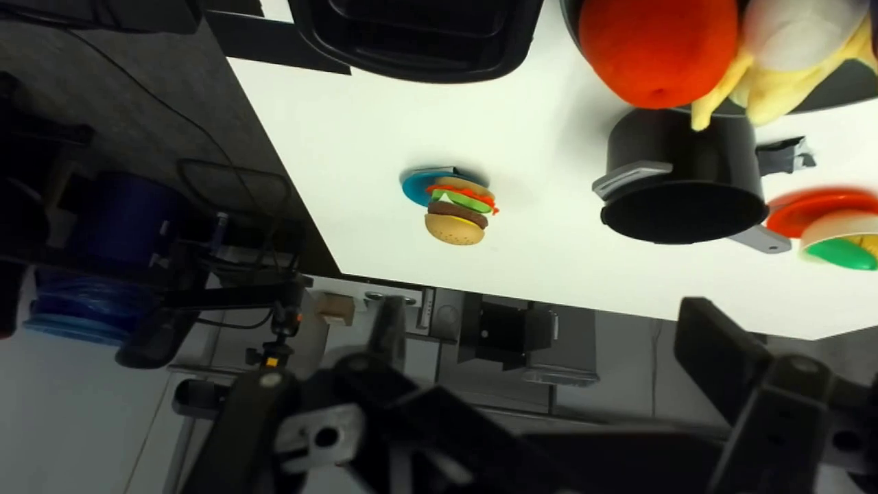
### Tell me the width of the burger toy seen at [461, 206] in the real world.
6.8 centimeters

